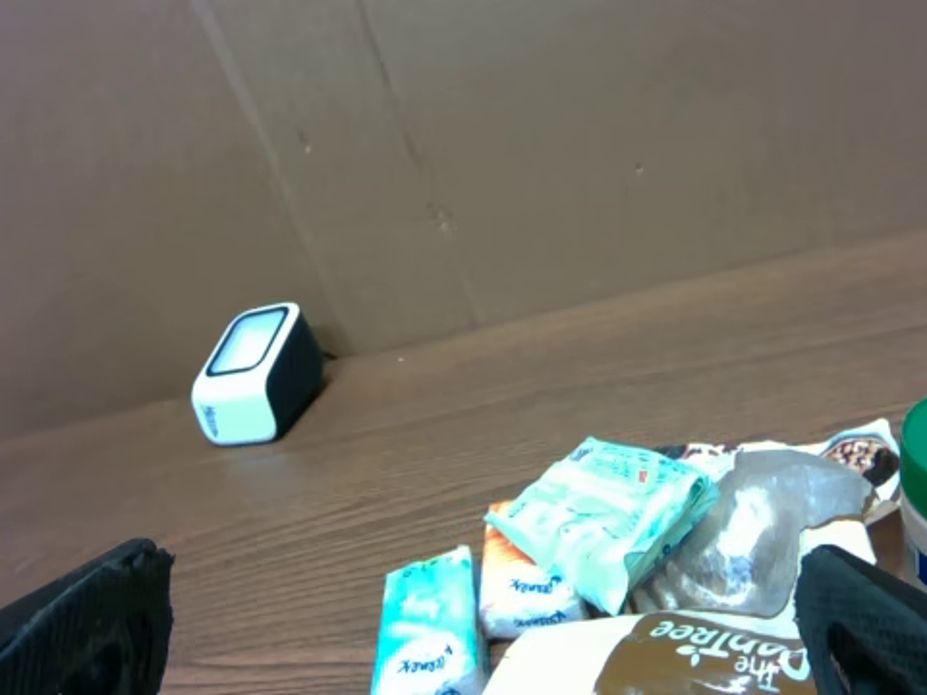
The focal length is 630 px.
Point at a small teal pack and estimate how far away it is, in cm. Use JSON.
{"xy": [617, 502], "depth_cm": 29.2}
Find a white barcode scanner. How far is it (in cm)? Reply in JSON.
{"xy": [261, 377], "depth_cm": 55.4}
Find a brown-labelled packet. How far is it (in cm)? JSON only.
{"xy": [682, 655], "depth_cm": 19.8}
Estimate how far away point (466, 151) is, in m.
0.578
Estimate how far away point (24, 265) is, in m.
0.719
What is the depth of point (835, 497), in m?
0.236
